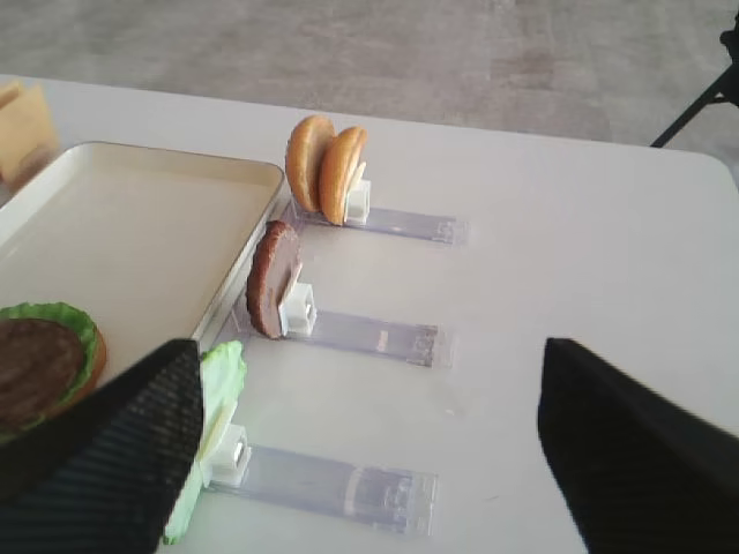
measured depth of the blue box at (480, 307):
not in frame
depth at the point at (703, 375):
0.434 m
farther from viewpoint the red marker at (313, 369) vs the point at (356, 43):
not visible
true distance the patty at (274, 281) to the point at (15, 360):
0.184 m
